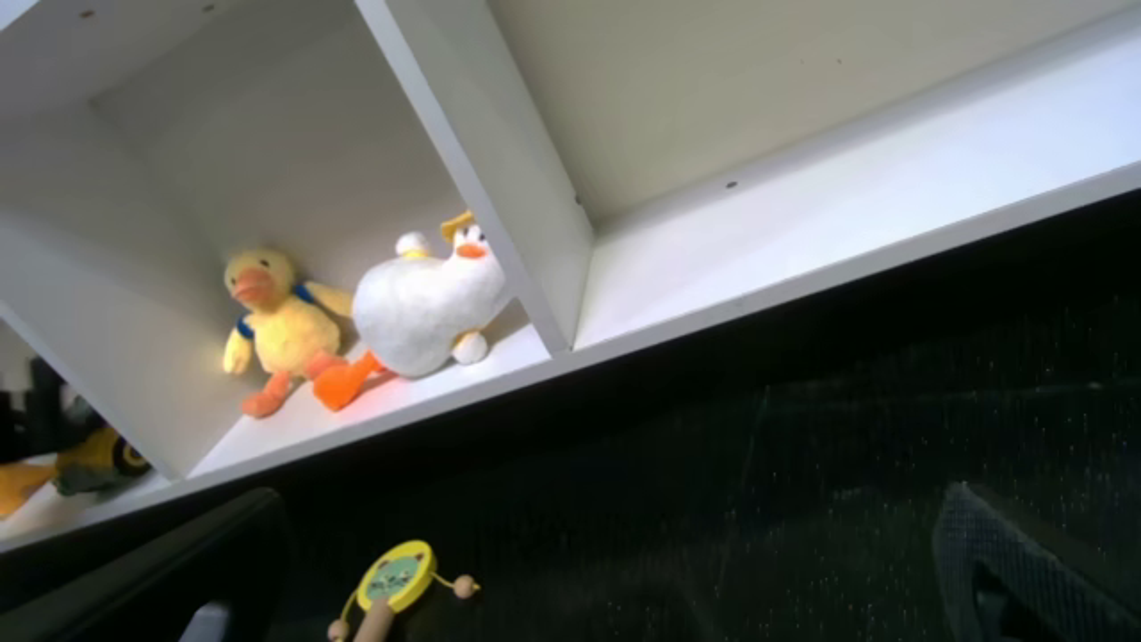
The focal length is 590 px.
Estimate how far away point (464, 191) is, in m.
0.285
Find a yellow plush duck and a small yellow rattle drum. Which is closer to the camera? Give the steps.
Yellow plush duck: at (287, 330), depth ~ 46.2 cm
Small yellow rattle drum: at (398, 578), depth ~ 34.7 cm
Comparison: 34.7 < 46.2
Answer: small yellow rattle drum
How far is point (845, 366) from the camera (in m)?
0.347
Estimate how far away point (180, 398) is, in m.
0.441
